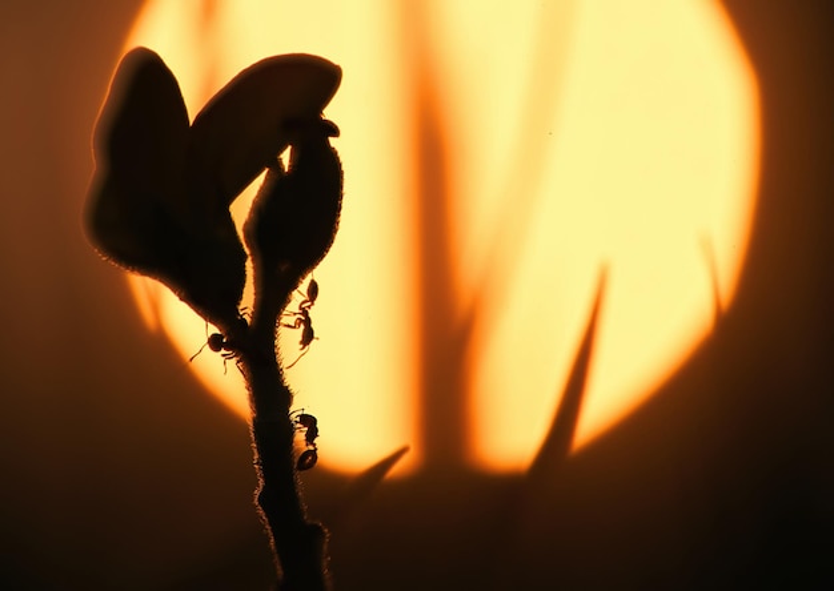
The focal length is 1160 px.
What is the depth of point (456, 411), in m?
0.083
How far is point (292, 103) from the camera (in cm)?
5.8
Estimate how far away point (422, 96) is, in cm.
7.8
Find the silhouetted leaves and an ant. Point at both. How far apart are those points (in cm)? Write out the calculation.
Silhouetted leaves: at (196, 171), depth: about 5.6 cm
Ant: at (304, 320), depth: about 6.1 cm
Gap across the image: about 0.9 cm
Depth gap = 6.1 - 5.6 = 0.5 cm
Total distance = sqrt(gap across the image^2 + depth gap^2) = sqrt(0.9^2 + 0.5^2) = 1.0 cm
